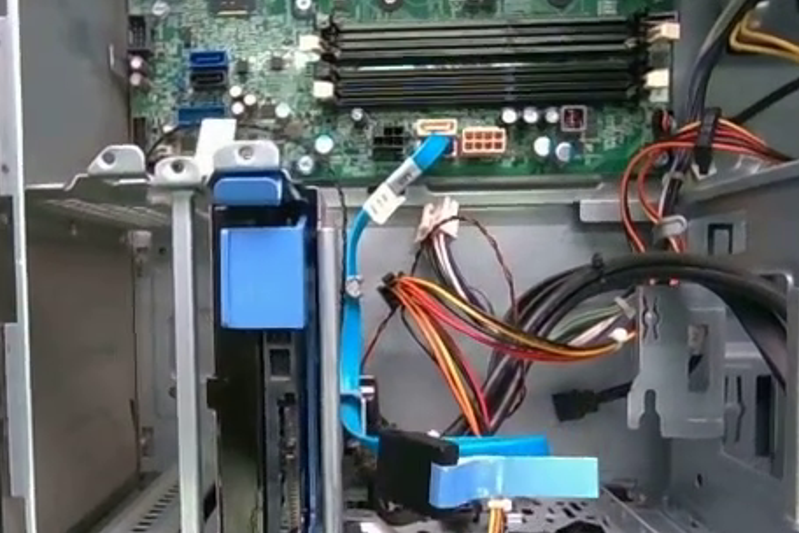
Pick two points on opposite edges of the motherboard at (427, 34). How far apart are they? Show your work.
Actual size ≈ 22.6 cm
Endpoints: (128, 34), (650, 34)
Size in pixels = 650 − 128 = 522 px
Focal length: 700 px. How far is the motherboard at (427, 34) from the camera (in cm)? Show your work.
Depth = focal length × actual size ÷ size in pixels = 700 × 22.6 ÷ 522 = 30.3 cm
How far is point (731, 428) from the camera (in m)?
0.310
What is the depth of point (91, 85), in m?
0.281
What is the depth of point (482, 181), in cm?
31.6
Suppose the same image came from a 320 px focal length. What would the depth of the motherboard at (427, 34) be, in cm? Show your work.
Depth = focal length × actual size ÷ size in pixels = 320 × 22.6 ÷ 522 = 13.9 cm
